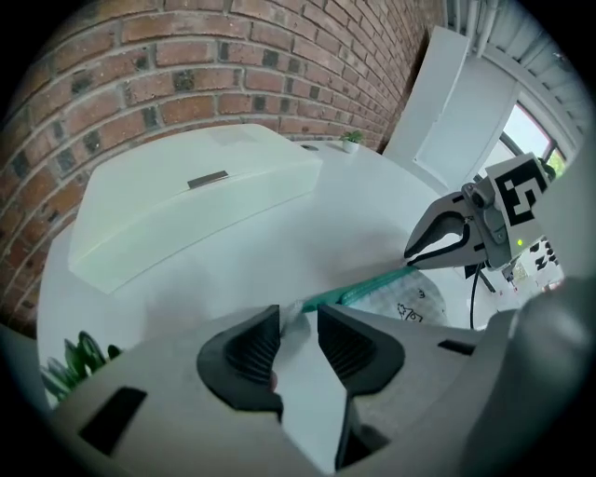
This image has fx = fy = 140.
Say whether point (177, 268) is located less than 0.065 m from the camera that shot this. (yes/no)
no

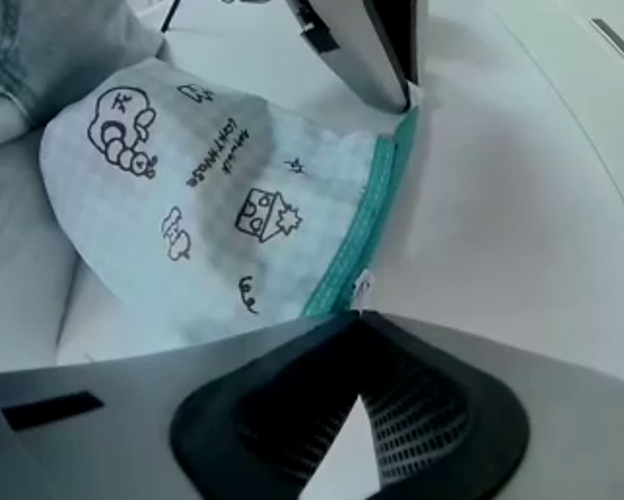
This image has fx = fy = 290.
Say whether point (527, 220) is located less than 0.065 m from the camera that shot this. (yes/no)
no

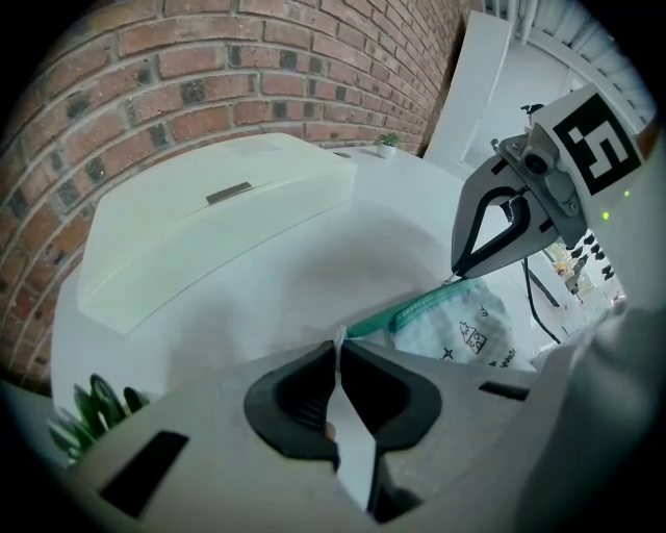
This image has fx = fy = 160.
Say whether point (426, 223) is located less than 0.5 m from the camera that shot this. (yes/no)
yes

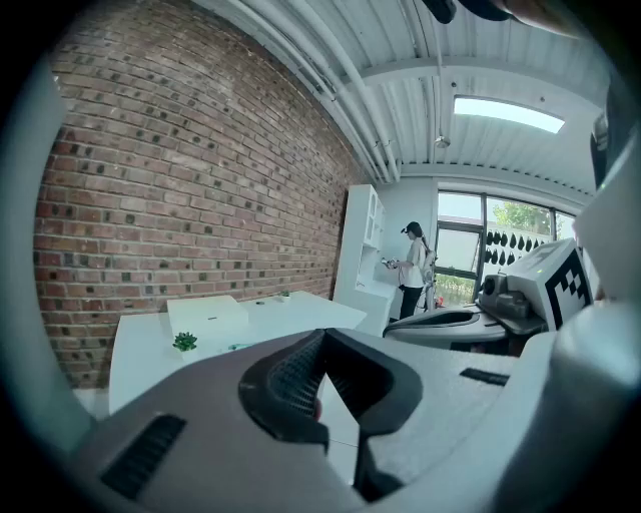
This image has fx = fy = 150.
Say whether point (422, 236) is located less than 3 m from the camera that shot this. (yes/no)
yes

